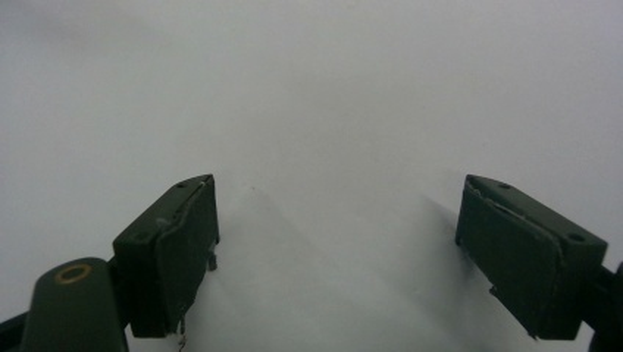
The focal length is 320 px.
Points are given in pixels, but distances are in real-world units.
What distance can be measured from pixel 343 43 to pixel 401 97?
0.042 m

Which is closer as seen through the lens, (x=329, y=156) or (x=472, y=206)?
(x=472, y=206)

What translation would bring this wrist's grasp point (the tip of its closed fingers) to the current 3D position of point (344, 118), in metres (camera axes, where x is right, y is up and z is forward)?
(0.005, 0.031, 0.022)

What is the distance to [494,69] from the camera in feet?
0.492

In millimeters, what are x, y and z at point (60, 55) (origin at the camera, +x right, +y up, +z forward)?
(-116, 56, 147)

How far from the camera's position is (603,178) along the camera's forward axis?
0.418 ft

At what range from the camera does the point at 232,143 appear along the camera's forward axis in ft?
0.417

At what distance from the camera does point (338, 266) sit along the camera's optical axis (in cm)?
10.7

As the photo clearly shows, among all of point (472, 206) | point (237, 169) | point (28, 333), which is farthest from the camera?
point (237, 169)

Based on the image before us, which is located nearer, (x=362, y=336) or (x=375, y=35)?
(x=362, y=336)

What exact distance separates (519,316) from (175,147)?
121 millimetres

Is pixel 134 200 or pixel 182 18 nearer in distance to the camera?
pixel 134 200

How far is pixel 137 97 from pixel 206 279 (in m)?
0.086

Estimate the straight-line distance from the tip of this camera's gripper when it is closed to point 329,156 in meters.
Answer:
0.020

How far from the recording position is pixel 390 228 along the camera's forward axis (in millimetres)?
113

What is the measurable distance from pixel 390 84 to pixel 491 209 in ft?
0.277

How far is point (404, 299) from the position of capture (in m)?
0.102

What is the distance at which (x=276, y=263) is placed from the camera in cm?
10.7

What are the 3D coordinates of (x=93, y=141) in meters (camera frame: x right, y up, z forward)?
(-0.085, 0.013, 0.124)

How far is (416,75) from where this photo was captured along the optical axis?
14.6cm

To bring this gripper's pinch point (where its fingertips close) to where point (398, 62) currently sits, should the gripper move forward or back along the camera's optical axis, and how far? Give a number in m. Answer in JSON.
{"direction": "forward", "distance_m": 0.037}

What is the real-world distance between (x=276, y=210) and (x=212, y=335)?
0.044 metres

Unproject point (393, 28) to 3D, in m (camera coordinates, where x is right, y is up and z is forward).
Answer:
(0.041, 0.074, 0.160)

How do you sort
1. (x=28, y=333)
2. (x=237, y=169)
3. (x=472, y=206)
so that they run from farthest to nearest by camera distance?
(x=237, y=169) > (x=472, y=206) > (x=28, y=333)

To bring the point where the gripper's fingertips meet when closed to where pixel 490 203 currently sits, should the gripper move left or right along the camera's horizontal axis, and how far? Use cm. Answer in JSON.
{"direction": "right", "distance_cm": 3.6}

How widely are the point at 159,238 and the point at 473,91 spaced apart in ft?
0.470

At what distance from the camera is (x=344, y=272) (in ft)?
0.349
